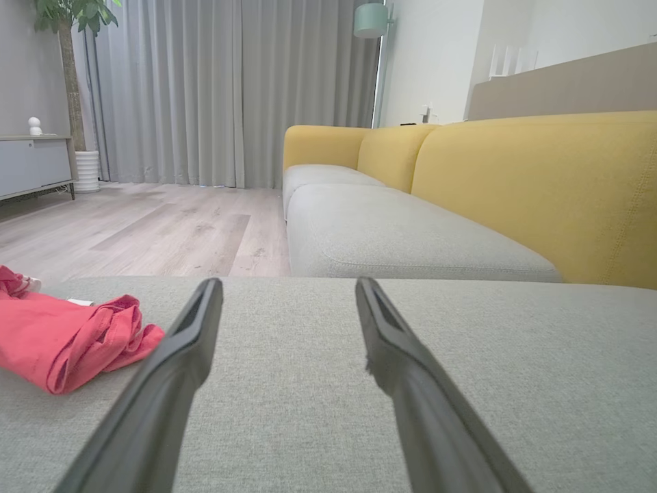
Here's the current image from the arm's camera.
How far apart are the spot at pixel 406,246 and the spot at pixel 311,24 in real space, point to point? Answer: 340 centimeters
distance camera the spot at pixel 537,317 Answer: 41 centimeters
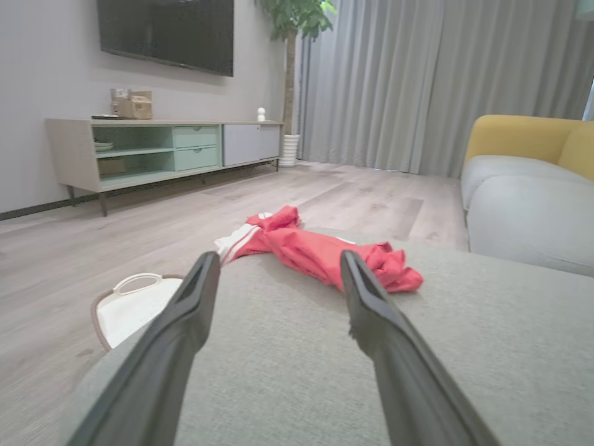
How far apart are the spot at pixel 291,218 and the spot at pixel 572,30 in real space, point to point? Answer: 382 centimeters
distance camera the spot at pixel 389,104 Answer: 356 centimeters
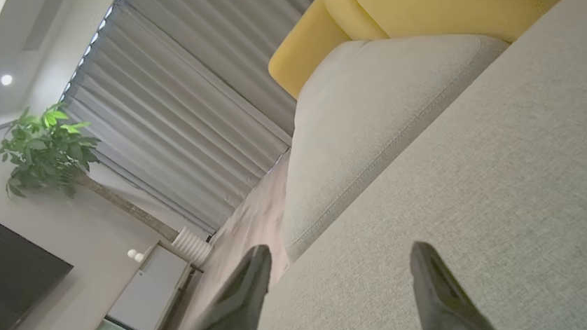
How far apart are the spot at pixel 434,324 and the plant at 49,150 in real space, point to point? Answer: 361 centimeters
distance camera the plant at 49,150 Answer: 307 centimeters
